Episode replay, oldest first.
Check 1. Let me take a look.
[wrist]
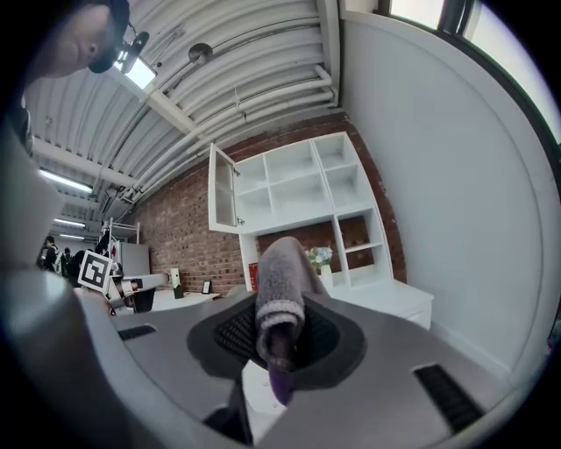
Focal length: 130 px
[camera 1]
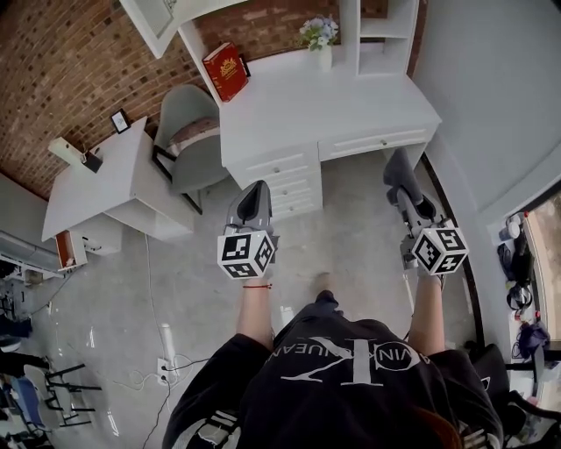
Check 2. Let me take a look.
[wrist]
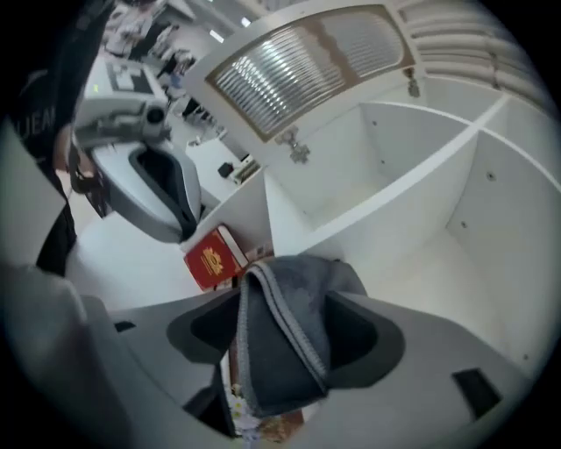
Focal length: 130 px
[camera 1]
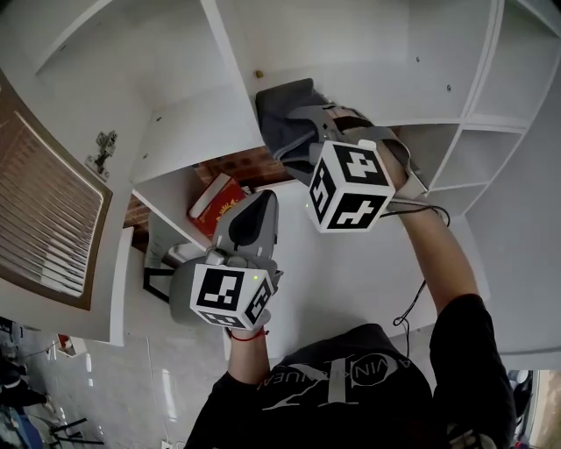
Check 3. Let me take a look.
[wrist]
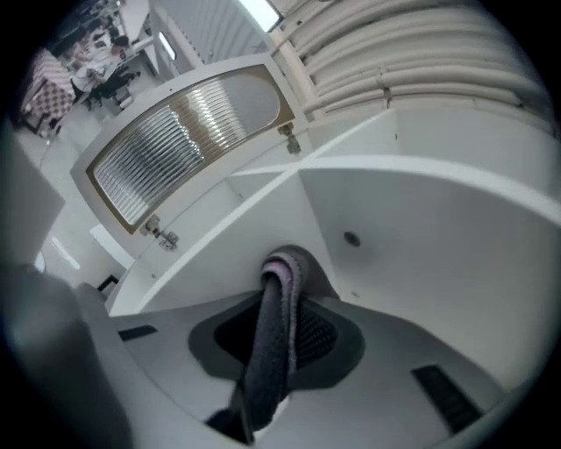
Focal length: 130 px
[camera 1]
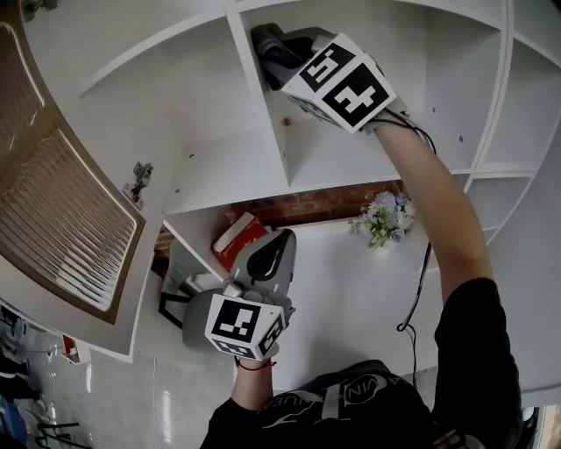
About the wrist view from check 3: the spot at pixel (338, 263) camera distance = 0.13 meters.
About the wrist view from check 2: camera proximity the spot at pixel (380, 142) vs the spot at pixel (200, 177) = The spot at pixel (380, 142).
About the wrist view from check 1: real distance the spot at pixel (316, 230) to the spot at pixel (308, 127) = 1.23 meters.
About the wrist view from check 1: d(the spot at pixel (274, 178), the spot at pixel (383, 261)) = 1.12 meters.
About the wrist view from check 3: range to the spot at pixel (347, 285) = 0.15 meters.
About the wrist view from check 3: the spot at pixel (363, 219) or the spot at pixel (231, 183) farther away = The spot at pixel (231, 183).
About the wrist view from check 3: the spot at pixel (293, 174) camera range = 0.09 meters.
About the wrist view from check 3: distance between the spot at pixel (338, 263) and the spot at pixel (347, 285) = 0.05 meters.
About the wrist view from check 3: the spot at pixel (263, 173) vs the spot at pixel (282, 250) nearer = The spot at pixel (282, 250).
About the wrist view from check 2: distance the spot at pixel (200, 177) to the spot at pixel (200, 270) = 0.74 meters.
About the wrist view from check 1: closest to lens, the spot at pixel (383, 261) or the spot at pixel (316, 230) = The spot at pixel (383, 261).
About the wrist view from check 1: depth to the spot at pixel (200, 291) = 1.33 meters.
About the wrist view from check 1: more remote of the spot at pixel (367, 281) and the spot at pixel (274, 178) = The spot at pixel (274, 178).
